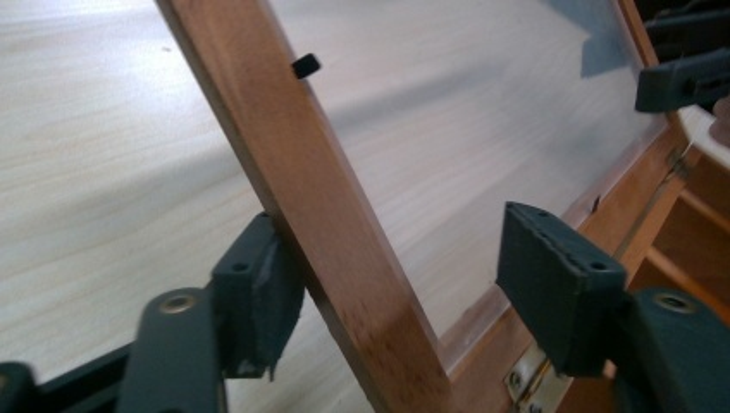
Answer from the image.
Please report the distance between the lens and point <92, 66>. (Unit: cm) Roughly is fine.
19 cm
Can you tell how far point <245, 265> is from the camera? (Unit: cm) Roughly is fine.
7 cm
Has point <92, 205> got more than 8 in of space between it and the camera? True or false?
false
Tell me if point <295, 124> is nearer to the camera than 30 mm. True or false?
false
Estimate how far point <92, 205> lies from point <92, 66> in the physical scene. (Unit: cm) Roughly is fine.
9 cm
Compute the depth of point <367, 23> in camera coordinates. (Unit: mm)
309 mm
